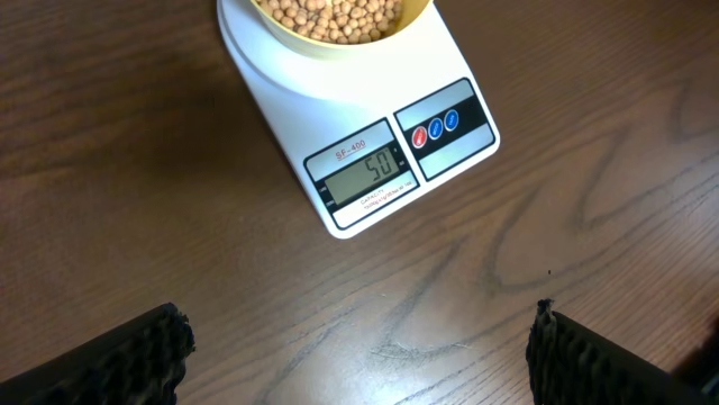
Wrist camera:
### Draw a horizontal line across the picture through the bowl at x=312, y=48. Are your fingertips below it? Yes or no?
yes

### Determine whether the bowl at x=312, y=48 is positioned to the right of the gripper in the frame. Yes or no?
no

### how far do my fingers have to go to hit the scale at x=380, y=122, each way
0.5 inches to the right / 0.4 inches up / 7.2 inches forward

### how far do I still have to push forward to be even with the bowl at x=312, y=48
~5.8 inches

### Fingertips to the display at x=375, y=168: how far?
~6.7 inches

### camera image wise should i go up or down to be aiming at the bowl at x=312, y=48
up

